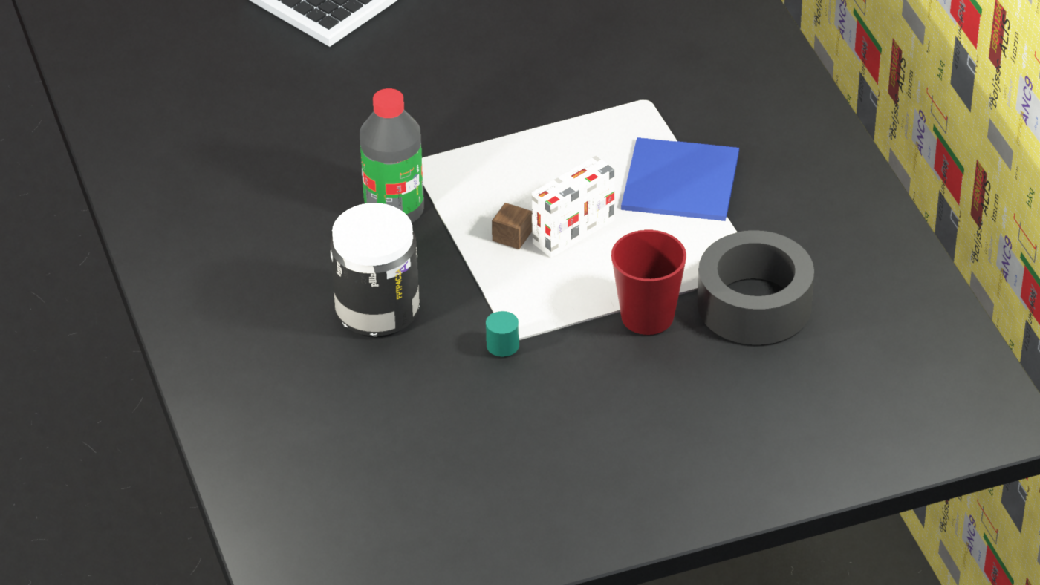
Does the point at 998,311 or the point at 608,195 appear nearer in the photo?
the point at 608,195

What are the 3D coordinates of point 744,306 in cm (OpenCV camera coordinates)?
(21.6, 1.4, 300.8)

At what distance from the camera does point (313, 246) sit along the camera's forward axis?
3.154m

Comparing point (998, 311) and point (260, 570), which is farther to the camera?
point (998, 311)

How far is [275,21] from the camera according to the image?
341.8cm

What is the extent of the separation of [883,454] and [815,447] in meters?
0.064

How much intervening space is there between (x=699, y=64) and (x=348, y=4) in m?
0.390

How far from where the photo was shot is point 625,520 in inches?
113.33

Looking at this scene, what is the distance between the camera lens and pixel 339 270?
3.010 m

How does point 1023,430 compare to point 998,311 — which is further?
point 998,311

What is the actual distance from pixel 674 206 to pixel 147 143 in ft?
1.835

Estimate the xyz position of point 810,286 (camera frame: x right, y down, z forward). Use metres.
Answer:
(0.281, -0.006, 3.029)

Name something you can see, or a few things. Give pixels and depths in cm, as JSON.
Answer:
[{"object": "jar", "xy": [374, 269], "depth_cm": 299.3}, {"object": "tile", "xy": [680, 179], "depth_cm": 320.6}]

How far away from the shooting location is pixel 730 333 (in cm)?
303.8

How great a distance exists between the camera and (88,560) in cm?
398.1

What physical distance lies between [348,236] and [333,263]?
35mm

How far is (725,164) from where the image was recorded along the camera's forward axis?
322.1 centimetres

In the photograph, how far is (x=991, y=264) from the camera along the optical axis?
351.9 cm
